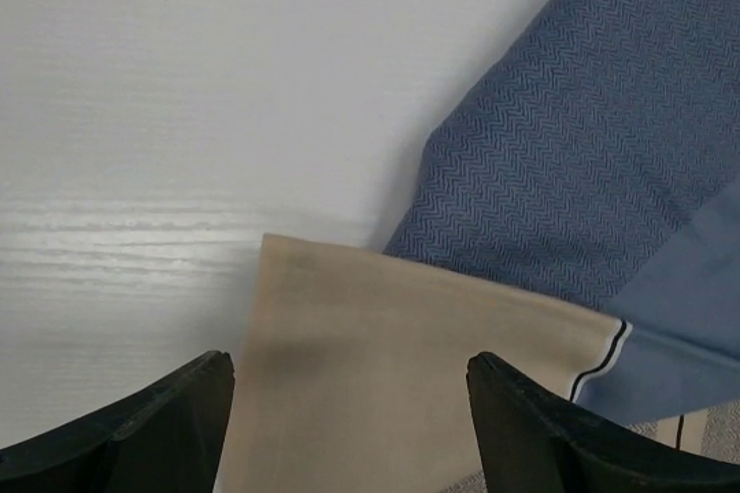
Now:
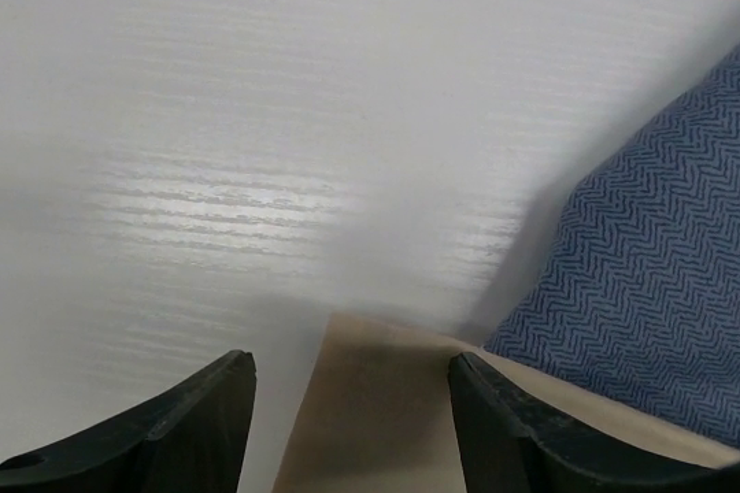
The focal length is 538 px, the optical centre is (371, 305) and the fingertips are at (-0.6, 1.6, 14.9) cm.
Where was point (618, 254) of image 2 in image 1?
[462, 174]
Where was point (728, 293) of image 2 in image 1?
[539, 196]
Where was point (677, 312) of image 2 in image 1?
[508, 212]
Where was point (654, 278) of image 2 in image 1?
[489, 189]
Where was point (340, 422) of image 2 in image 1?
[281, 321]
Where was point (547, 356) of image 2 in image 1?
[425, 252]
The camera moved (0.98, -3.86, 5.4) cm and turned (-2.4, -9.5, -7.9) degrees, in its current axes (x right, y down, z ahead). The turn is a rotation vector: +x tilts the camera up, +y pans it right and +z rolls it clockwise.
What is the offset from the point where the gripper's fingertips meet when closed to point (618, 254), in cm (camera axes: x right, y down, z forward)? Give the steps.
In image 1: (462, 174)
Lens distortion: small
With the camera's turn undone = (462, 174) rotated by (2.4, 9.5, 7.9) degrees = (579, 164)
Shift in y = 164 - 254 = -90 px
Pixels from centre = 164 - 305 = -141 px
Depth = (focal length * move down - pixels from centre * move ahead) / shift = (538 * (-3.86) - (-141) * 5.4) / (-90) = (-2076.68 - (-761.4)) / (-90) = -1315.28 / (-90) = 14.6 cm
Right of the camera = (x - centre x) * depth / focal length = (618 - 371) * 14.6 / 538 = 6.7 cm
Down from the camera = (y - centre y) * depth / focal length = (254 - 305) * 14.6 / 538 = -1.4 cm
From the fingertips = (right, down, depth) - fingertips = (6.7, -1.4, 14.6) - (-0.6, 1.6, 14.9) = (7.3, -3.0, -0.3) cm
Between the fingers? no
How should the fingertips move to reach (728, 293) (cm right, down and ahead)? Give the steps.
In image 1: (539, 196)
Lens distortion: small
With the camera's turn undone = (539, 196) rotated by (2.4, 9.5, 7.9) degrees = (662, 196)
Shift in y = 196 - 293 = -97 px
Pixels from centre = 196 - 305 = -109 px
Depth = (focal length * move down - pixels from centre * move ahead) / shift = (538 * (-3.86) - (-109) * 5.4) / (-97) = (-2076.68 - (-588.6)) / (-97) = -1488.08 / (-97) = 15.3 cm
Right of the camera: about 10.3 cm
Down from the camera: about -0.3 cm
From the fingertips = (right, down, depth) - fingertips = (10.3, -0.3, 15.3) - (-0.6, 1.6, 14.9) = (10.9, -1.9, 0.4) cm
Between the fingers? no
